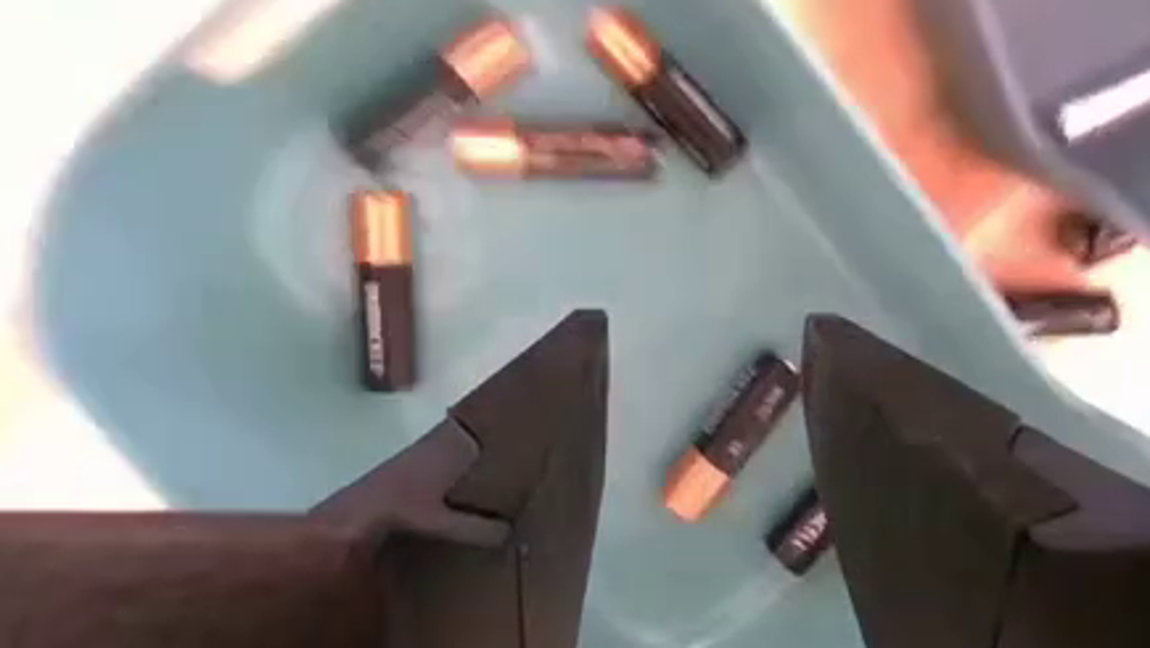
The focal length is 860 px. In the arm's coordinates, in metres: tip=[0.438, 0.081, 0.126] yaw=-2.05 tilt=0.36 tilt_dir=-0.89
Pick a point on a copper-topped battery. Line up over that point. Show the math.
Copper-topped battery: pixel (479, 64)
Spot straight below the gripper: (608, 273)
Error right in the picture ≈ -0.033 m
Error up in the picture ≈ 0.052 m
Picture right, in the arm's axes = (cos(yaw), sin(yaw)) = (cos(-2.05), sin(-2.05)) = (-0.461, -0.887)
Picture up, in the arm's axes = (-sin(yaw), cos(yaw)) = (0.887, -0.461)
Move = error right × picture right + error up × picture up = -0.033 × (-0.461, -0.887) + 0.052 × (0.887, -0.461) = (0.061, 0.005) m
Target = tip + move = (0.438, 0.081) + (0.061, 0.005) = (0.499, 0.086) m
Length of the move = √(0.061² + 0.005²) = 0.061 m
Lined up already (within 0.02 m)? 0.061 ≥ 0.02, so no
